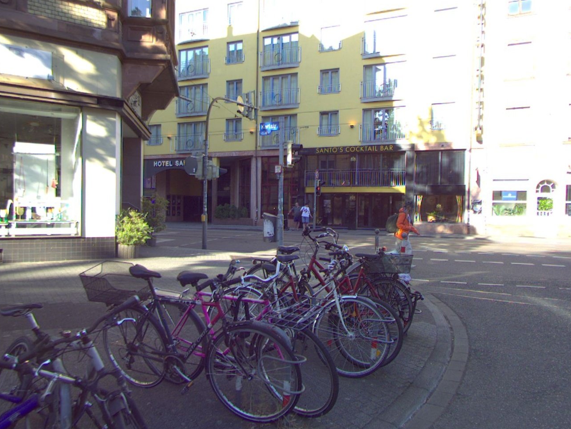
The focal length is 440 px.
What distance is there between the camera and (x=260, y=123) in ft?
36.2

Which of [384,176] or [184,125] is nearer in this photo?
[384,176]

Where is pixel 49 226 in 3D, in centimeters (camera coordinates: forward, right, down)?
(885, -498, 24)

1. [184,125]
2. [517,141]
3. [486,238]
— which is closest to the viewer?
[486,238]

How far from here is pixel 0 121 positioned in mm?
11364

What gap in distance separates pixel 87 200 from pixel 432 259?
9138 millimetres

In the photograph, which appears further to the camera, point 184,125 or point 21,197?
point 184,125

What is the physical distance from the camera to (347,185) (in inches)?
1135

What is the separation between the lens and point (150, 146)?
112ft

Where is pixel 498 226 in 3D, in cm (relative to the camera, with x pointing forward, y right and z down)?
(2674, 1221, 65)

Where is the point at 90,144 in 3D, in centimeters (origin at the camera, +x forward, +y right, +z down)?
(922, -425, -147)

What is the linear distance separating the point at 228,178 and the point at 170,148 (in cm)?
710

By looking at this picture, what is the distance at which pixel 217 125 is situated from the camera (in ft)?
106

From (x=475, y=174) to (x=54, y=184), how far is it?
24095 millimetres

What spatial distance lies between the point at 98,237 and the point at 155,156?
85.3 feet

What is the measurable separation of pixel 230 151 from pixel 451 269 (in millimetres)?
23285

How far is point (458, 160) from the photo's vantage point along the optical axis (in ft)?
90.7

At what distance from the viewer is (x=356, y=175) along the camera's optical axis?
28.7 m

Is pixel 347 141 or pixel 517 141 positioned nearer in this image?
pixel 517 141

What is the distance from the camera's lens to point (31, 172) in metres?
9.15

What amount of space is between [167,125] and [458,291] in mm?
29233

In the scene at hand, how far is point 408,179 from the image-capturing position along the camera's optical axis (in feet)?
92.1

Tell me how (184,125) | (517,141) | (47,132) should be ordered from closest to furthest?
(47,132) → (517,141) → (184,125)
